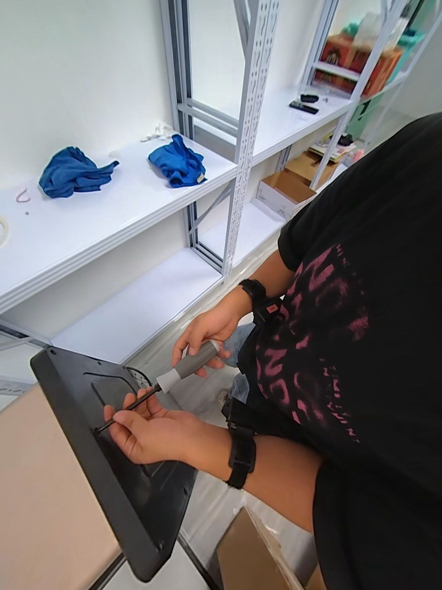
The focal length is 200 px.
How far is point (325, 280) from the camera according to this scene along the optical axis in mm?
258

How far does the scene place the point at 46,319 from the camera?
1062 millimetres

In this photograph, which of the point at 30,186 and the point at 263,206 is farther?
the point at 263,206

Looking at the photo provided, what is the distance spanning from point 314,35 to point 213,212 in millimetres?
1188

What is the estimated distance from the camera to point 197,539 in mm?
920

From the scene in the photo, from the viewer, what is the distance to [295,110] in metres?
1.186

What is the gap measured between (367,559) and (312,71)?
7.142 feet

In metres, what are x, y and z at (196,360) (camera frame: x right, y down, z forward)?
(-0.042, 0.110, 0.333)

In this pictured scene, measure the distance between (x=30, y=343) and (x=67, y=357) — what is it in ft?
3.368

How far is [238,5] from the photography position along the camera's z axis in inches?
20.61

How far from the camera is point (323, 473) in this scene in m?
0.255

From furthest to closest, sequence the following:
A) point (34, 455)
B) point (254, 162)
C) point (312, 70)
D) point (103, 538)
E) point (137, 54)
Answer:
point (312, 70)
point (254, 162)
point (137, 54)
point (34, 455)
point (103, 538)

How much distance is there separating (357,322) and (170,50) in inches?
36.54

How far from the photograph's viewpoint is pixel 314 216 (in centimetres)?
32.1

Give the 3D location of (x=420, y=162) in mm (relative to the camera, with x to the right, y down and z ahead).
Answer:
(191, -127, 191)

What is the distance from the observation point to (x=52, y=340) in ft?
3.657

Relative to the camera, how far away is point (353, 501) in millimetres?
213

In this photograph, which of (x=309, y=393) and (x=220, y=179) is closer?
(x=309, y=393)

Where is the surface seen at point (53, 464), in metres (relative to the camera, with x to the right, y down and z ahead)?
(-0.222, 0.225, 0.264)

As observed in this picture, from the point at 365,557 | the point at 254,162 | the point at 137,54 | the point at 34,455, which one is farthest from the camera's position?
the point at 254,162

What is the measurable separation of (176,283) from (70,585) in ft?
4.226

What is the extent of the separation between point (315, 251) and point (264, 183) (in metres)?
1.752

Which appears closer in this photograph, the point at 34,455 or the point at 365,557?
the point at 365,557
